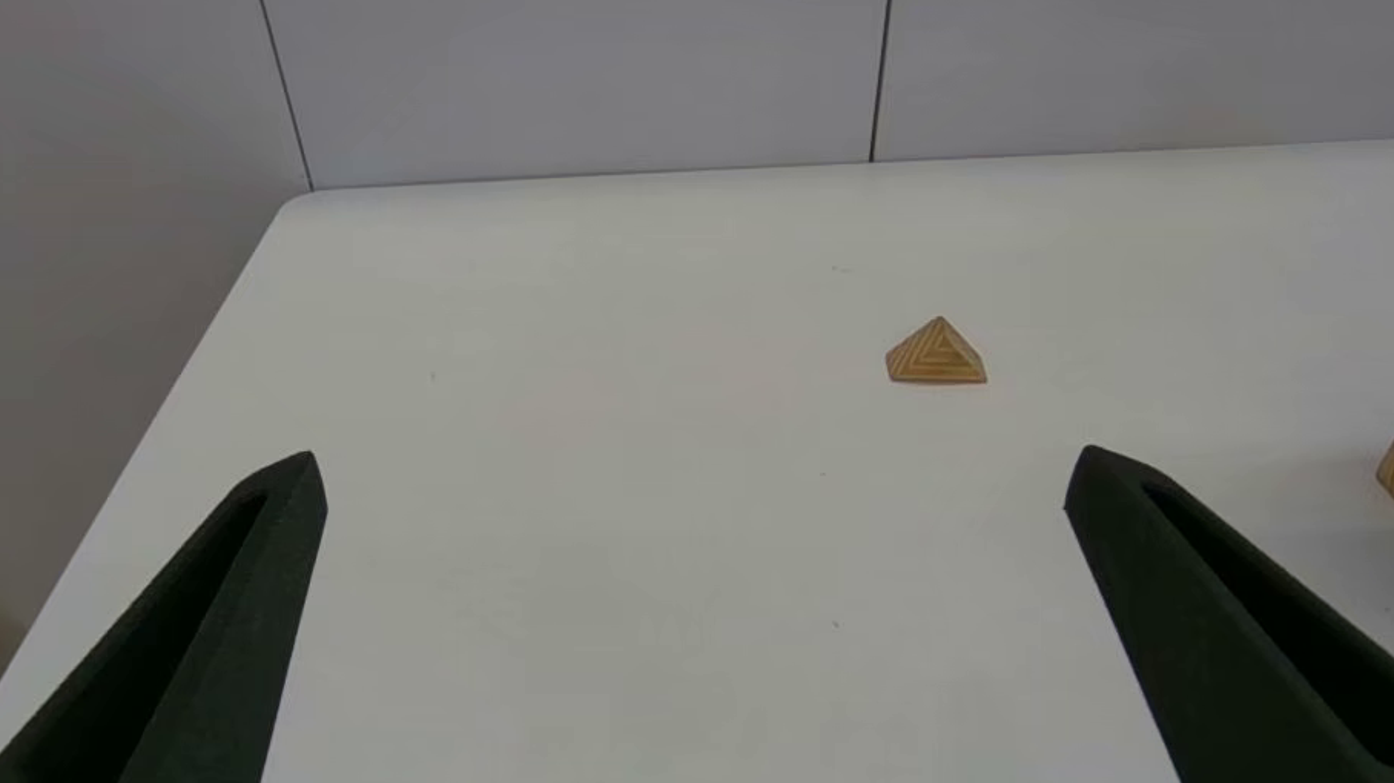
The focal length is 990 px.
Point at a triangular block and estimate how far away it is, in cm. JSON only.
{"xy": [934, 358], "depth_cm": 49.5}
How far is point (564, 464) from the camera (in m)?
0.458
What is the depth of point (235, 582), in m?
0.093
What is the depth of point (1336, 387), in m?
0.482
